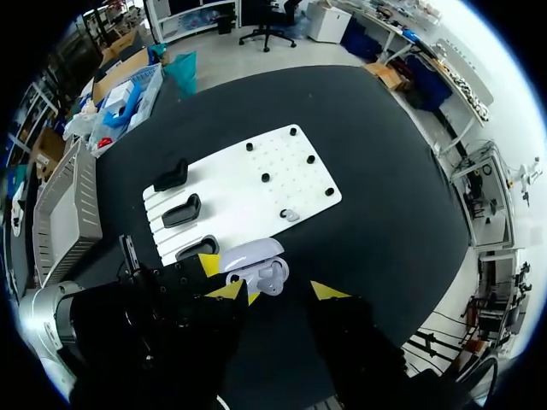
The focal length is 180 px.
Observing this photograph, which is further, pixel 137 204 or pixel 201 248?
pixel 137 204

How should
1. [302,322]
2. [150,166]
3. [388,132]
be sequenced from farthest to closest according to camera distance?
[388,132] → [150,166] → [302,322]

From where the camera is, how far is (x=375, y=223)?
0.932ft

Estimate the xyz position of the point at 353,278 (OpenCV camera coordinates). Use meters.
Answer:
(0.124, 0.103, 0.262)

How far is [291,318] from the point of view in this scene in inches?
9.49

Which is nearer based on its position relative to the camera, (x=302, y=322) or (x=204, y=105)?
(x=302, y=322)

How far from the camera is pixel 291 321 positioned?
0.787 feet

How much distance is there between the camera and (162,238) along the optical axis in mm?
235

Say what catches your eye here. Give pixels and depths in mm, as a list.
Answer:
- white board [256, 170]: 270 mm

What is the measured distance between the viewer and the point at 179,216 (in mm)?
218

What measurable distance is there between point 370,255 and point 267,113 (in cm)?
31.9

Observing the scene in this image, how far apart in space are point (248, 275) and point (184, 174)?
0.613 feet

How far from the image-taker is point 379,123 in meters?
0.337

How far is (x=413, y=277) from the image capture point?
10.77 inches

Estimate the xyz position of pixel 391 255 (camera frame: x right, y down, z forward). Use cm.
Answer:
(21.0, 7.6, 27.7)

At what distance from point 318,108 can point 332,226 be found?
243 millimetres

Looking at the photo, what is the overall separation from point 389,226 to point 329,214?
0.126 meters

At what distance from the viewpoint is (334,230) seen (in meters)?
0.273
